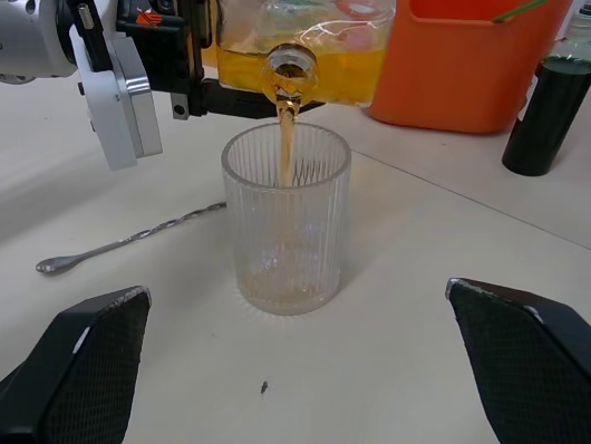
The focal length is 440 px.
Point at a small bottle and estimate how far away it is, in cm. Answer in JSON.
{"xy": [565, 73], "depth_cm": 30.8}
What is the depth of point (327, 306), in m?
0.28
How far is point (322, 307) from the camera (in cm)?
27.5
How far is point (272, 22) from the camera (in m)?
0.21
